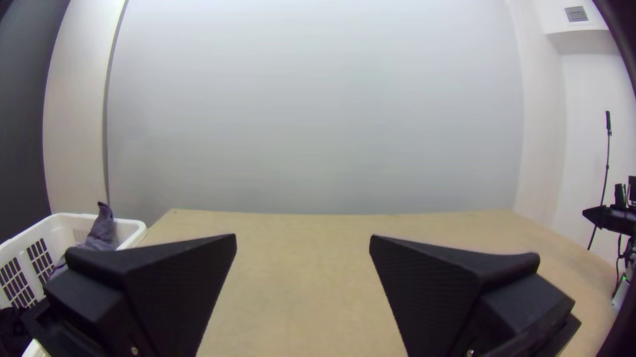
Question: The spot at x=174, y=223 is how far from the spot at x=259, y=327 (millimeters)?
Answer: 290

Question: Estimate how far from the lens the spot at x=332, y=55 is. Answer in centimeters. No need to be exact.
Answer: 59

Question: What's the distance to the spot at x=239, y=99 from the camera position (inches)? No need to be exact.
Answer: 24

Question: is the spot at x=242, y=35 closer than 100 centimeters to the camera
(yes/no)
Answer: Yes

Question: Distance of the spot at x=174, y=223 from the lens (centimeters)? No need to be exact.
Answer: 39

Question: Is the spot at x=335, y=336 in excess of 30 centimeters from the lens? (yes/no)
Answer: No

